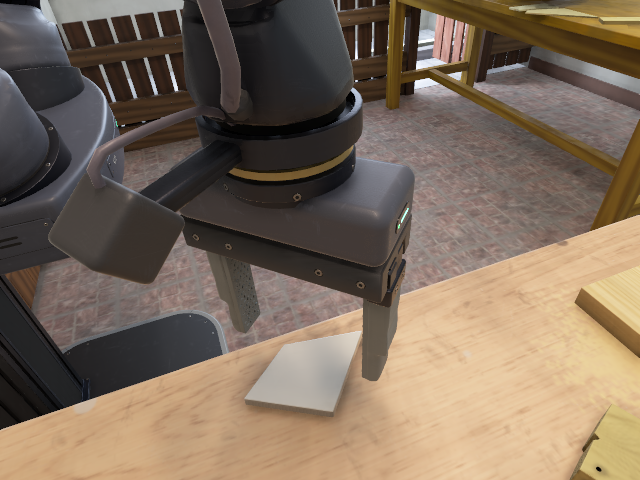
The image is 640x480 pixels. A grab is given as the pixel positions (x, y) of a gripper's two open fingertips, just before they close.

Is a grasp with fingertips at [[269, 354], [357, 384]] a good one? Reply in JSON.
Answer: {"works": true}

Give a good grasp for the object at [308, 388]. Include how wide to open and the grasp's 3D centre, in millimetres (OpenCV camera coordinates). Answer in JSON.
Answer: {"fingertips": [[261, 355], [362, 384]], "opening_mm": 79, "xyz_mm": [-7, 94, 304]}

